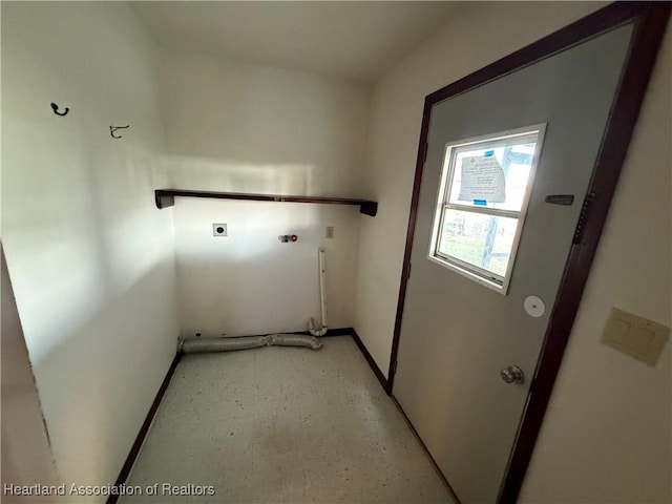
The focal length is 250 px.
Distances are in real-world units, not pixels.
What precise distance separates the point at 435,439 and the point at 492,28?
2.09m

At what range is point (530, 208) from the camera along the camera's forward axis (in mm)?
925

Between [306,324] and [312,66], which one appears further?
[306,324]

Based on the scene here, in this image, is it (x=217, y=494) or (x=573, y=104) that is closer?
(x=573, y=104)

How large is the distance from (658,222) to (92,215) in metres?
1.88

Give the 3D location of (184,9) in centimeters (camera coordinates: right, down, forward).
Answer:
(-84, -134, 139)

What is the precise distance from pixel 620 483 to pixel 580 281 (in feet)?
1.87

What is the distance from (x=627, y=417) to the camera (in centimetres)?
70

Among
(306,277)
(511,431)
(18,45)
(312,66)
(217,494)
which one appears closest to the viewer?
(18,45)

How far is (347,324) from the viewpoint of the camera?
2744 millimetres

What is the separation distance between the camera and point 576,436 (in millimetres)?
813

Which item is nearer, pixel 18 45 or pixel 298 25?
pixel 18 45

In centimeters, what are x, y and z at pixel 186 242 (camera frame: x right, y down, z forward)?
(-127, -8, 213)

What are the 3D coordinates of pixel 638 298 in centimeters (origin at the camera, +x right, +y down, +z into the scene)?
(82, 13, 68)

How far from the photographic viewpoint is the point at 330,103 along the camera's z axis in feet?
7.09

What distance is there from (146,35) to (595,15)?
222cm

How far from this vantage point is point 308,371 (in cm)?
217

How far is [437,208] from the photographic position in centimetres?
142

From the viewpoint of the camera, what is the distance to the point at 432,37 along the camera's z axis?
146 centimetres

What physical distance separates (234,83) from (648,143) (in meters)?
2.31

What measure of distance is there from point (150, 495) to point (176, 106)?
2.40 m

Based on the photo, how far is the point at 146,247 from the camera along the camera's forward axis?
5.19 ft

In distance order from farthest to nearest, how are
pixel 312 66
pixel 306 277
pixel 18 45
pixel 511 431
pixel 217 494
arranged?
pixel 306 277, pixel 312 66, pixel 217 494, pixel 511 431, pixel 18 45
